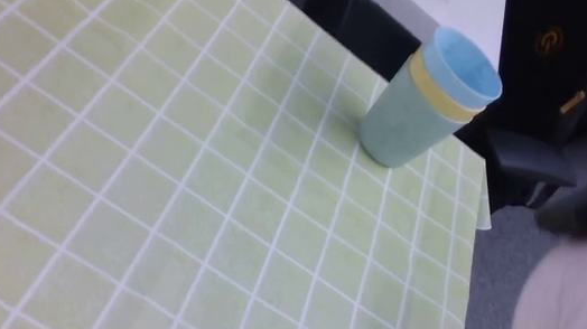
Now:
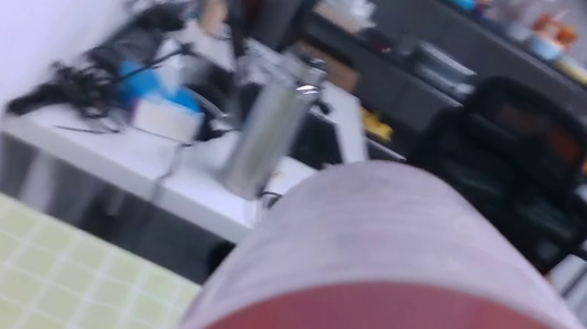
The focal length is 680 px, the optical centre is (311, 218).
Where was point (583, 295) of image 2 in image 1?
out of view
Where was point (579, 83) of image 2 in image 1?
out of view
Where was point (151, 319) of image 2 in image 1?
[195, 7]
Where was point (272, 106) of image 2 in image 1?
out of view
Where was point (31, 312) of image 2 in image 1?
out of view
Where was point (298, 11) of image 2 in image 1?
out of view
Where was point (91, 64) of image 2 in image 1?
out of view
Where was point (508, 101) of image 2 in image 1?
out of view
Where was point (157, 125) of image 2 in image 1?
out of view
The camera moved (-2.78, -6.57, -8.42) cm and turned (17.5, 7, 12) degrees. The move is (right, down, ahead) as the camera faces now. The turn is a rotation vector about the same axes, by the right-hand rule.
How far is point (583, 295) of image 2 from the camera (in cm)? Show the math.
In image 1: out of view, so can't triangulate
Estimated depth ≈ 262.3 cm
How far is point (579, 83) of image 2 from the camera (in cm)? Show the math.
In image 1: out of view, so can't triangulate
Estimated depth ≈ 241.5 cm
